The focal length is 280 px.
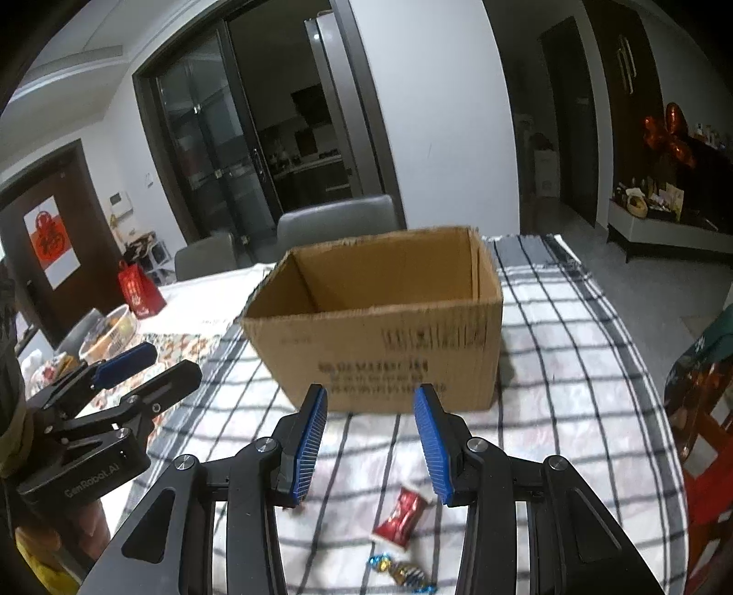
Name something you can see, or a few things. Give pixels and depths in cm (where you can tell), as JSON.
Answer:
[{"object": "blue-and-gold wrapped candy", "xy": [403, 572]}, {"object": "red gift bag", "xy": [140, 293], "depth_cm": 68.5}]

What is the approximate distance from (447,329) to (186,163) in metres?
2.088

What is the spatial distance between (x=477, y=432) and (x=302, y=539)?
0.684 ft

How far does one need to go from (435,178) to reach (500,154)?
34.0cm

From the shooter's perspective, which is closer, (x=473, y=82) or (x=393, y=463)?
(x=393, y=463)

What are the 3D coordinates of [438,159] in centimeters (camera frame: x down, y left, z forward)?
(-71.8, -31.1, 113.9)

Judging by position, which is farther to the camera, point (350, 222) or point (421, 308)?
point (350, 222)

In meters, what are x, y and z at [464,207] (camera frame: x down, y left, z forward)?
(-0.531, -0.458, 1.261)

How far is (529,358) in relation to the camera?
31.4 centimetres

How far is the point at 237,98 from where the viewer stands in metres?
1.111

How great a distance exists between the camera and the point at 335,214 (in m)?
0.718

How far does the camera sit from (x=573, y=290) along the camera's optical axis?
38.7cm

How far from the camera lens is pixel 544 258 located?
47.8cm

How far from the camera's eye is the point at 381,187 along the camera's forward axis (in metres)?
1.362

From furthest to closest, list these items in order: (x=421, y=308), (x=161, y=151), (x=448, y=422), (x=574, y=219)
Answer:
(x=574, y=219) → (x=161, y=151) → (x=421, y=308) → (x=448, y=422)

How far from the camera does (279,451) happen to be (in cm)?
7.8

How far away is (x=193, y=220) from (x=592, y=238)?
3.216m

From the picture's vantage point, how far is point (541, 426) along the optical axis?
0.791 ft
